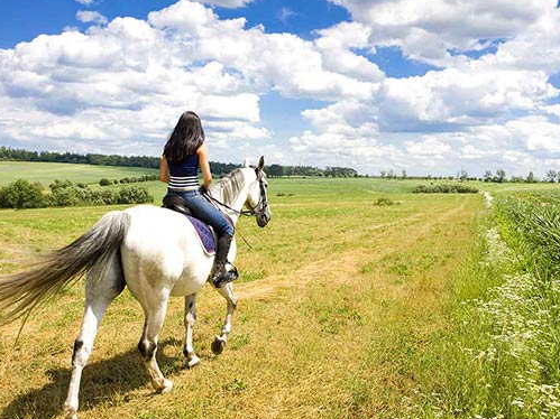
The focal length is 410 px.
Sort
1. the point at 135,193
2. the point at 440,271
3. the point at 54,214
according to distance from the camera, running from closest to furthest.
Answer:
1. the point at 440,271
2. the point at 54,214
3. the point at 135,193

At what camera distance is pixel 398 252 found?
57.3ft

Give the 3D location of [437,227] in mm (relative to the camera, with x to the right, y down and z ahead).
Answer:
(10171, 1204, 27187)

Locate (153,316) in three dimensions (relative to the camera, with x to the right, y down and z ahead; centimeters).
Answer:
(-161, 136, 514)

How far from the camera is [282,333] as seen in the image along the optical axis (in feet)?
25.0

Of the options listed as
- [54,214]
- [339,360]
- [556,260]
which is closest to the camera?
[339,360]

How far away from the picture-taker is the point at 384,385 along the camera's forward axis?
5617 millimetres

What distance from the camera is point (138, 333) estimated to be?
7651mm

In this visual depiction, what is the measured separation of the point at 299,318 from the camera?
8512 mm

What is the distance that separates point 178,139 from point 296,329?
14.0ft

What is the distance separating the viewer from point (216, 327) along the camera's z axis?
811 centimetres

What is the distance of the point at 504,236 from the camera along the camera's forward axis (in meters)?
16.7

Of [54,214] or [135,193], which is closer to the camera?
[54,214]

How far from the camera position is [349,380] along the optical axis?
18.8 feet

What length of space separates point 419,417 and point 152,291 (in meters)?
3.37

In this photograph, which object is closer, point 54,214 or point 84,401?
point 84,401

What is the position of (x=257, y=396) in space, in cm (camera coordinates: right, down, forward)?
(-30, 246, 541)

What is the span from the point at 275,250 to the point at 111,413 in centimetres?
1352

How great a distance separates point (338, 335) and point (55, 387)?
4.66 meters

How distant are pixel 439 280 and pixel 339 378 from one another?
6.42 meters

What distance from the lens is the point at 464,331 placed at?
6.84 m

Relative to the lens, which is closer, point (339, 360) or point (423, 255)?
point (339, 360)

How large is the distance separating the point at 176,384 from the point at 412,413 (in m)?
3.09
